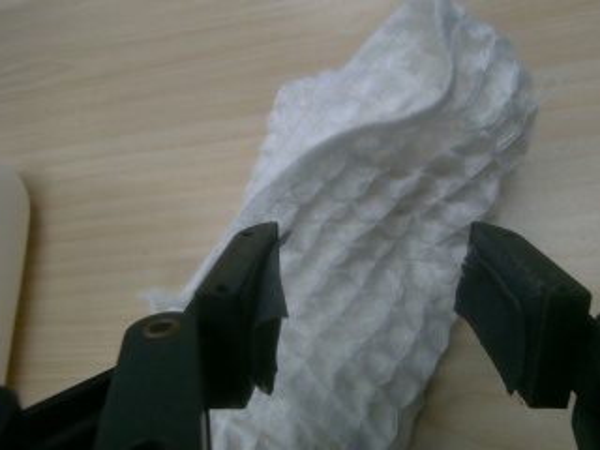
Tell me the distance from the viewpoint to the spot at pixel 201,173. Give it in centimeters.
It's about 19.0 centimeters away.
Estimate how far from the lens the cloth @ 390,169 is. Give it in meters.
Around 0.097 meters.
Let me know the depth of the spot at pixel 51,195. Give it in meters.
Its depth is about 0.217 meters.
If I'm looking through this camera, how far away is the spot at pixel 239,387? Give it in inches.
It's about 2.9 inches away.
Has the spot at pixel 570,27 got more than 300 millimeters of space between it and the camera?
no
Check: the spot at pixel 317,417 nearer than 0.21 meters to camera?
yes
